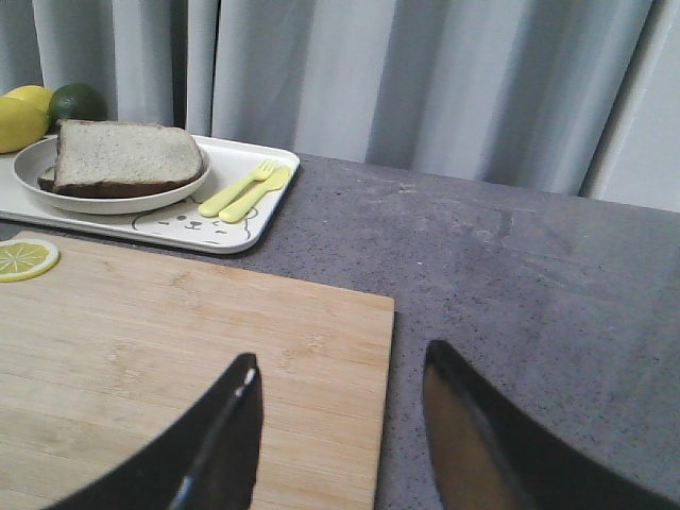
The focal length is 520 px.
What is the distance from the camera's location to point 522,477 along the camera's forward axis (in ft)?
0.214

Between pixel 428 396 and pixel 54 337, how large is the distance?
31.9cm

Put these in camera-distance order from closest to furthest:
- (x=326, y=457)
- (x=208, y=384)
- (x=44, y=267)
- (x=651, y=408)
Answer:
(x=326, y=457)
(x=208, y=384)
(x=651, y=408)
(x=44, y=267)

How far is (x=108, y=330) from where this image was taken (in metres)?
0.359

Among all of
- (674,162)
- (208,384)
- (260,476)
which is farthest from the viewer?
(674,162)

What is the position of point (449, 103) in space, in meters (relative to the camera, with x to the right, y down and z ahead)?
(0.154, -0.189, 0.714)

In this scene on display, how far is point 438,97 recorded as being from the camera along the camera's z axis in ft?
2.350

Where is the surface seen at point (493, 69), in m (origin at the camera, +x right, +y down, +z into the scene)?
(0.201, -0.222, 0.676)

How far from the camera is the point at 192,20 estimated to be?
678mm

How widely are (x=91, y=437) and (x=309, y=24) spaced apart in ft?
1.953

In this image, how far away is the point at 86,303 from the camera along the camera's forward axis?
38.2 cm

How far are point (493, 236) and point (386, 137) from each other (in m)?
0.238

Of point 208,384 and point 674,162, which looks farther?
point 674,162

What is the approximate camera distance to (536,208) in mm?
662

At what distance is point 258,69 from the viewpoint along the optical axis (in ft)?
2.362

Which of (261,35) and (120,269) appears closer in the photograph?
(120,269)

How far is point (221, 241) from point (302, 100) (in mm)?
345

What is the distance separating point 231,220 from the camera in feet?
1.748

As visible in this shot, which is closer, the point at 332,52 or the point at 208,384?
the point at 208,384

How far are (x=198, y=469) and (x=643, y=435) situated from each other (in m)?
0.376

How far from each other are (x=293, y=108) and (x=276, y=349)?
1.619 ft

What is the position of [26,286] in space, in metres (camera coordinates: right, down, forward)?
(-0.229, 0.032, 0.390)

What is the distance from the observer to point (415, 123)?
74.5cm
